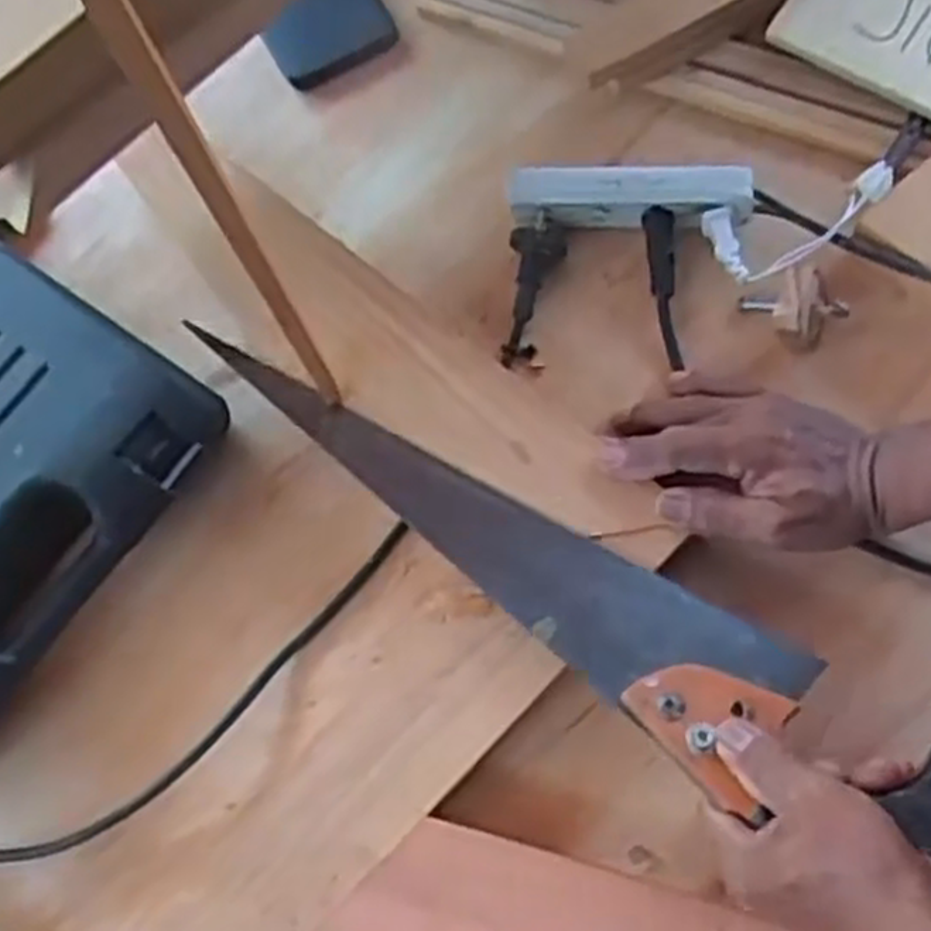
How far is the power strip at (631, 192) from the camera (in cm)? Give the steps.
Edges: (508, 197), (754, 197)
Physical size ≈ 14.7 cm
Size in pixels = 754 − 508 = 246 px
Focal length ≈ 1090 px
Depth = focal length × physical size / size in pixels = 1090 × 14.7 / 246 = 65.1 cm
